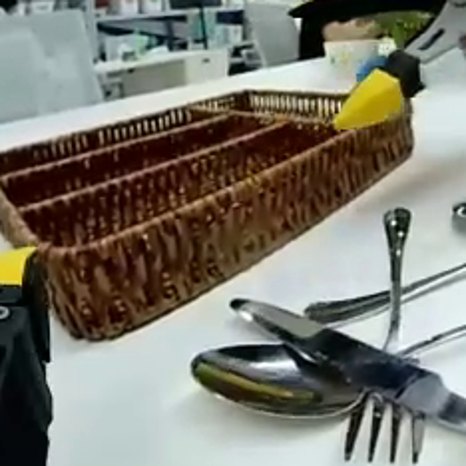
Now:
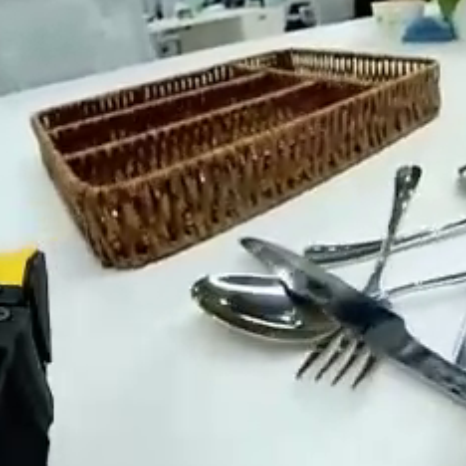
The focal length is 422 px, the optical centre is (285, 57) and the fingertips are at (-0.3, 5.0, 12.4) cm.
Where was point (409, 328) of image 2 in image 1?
[447, 384]
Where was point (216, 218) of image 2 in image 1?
[196, 277]
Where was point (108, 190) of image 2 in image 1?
[75, 251]
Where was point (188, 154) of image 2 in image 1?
[155, 205]
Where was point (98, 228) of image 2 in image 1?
[64, 293]
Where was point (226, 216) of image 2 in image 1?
[207, 274]
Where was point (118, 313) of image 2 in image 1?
[100, 396]
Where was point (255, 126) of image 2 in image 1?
[224, 173]
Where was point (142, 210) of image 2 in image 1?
[114, 272]
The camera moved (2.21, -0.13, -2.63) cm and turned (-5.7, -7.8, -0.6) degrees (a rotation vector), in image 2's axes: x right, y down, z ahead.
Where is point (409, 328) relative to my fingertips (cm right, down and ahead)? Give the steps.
In image 1: (447, 384)
Lens distortion: too large to triangulate
Depth ≈ 14.3 cm
Right of the camera ≈ 5.1 cm
Down from the camera ≈ 11.2 cm
From the fingertips = (right, down, depth) - fingertips = (5.1, 11.2, 14.3) - (-0.3, 5.0, 12.4) = (5.4, 6.2, 1.9) cm
Between the fingers? no
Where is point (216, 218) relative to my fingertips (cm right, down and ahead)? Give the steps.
In image 1: (196, 277)
Lens distortion: too large to triangulate
Depth ≈ 24.1 cm
Right of the camera ≈ -4.2 cm
Down from the camera ≈ 9.8 cm
From the fingertips = (right, down, depth) - fingertips = (-4.2, 9.8, 24.1) - (-0.3, 5.0, 12.4) = (-3.9, 4.8, 11.7) cm
Between the fingers? no
